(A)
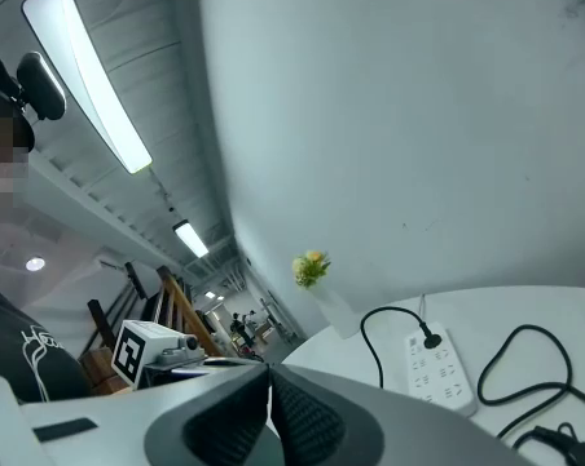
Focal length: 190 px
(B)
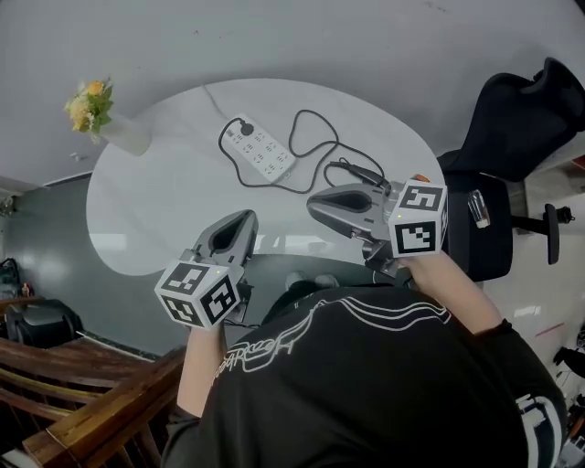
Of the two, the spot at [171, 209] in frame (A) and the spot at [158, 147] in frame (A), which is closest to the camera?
the spot at [158, 147] in frame (A)

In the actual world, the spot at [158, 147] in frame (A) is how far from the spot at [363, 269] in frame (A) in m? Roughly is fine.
1.9 m

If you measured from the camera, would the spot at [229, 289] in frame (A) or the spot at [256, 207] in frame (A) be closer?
the spot at [256, 207] in frame (A)

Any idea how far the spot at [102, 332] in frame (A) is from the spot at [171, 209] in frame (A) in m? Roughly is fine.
2.3 m

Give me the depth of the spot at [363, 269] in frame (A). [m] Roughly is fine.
0.8 m

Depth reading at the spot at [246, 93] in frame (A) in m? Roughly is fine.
0.8 m

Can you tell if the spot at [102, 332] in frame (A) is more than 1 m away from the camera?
yes

